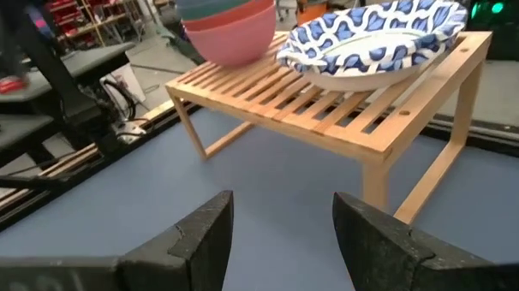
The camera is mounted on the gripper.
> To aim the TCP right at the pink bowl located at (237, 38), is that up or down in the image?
Up
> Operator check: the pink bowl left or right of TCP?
Left
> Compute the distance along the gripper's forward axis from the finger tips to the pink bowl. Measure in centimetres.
Around 35.2 centimeters
